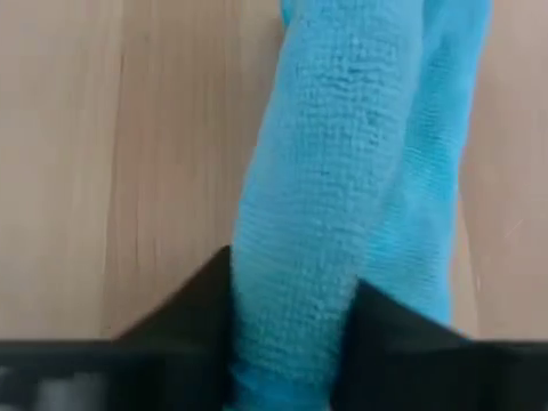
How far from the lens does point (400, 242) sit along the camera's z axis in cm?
12.7

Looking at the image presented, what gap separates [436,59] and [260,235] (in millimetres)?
111

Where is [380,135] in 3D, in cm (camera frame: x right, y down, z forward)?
(2.3, -1.5, 8.2)

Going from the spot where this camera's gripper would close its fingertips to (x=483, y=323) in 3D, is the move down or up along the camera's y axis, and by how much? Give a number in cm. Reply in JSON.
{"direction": "down", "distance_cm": 2.9}

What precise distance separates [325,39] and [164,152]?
77 mm

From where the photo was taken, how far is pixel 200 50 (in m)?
0.148

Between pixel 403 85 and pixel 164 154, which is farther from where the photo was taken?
pixel 164 154

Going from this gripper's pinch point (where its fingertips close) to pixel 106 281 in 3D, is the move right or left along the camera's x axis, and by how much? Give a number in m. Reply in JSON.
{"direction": "left", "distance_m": 0.057}

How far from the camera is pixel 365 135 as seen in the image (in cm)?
8.0

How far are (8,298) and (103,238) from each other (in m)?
0.035

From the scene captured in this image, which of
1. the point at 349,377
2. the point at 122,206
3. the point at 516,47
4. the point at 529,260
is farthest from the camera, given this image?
the point at 516,47

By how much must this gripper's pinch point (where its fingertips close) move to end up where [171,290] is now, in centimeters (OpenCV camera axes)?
(-3.6, 1.1, 1.6)

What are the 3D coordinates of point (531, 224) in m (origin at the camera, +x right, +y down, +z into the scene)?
(0.111, 0.008, 0.170)

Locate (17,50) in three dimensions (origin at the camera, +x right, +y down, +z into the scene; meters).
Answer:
(-0.096, -0.058, 0.129)

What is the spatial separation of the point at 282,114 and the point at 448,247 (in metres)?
0.089

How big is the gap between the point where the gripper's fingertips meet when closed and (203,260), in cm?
3.3

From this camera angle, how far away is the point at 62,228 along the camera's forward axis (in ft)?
0.396

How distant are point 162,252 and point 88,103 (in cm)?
6.3

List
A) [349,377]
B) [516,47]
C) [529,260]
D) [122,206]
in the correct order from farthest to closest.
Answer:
[516,47] > [529,260] > [122,206] > [349,377]

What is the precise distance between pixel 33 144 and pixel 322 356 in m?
0.119

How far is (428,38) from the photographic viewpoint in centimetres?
14.3

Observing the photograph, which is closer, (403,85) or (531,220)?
(403,85)

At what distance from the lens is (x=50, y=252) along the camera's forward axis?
0.118 meters

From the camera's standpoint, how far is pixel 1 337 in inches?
4.31

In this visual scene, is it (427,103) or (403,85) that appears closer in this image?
(403,85)

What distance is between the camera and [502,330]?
0.155 meters

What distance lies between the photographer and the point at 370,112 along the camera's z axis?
81mm
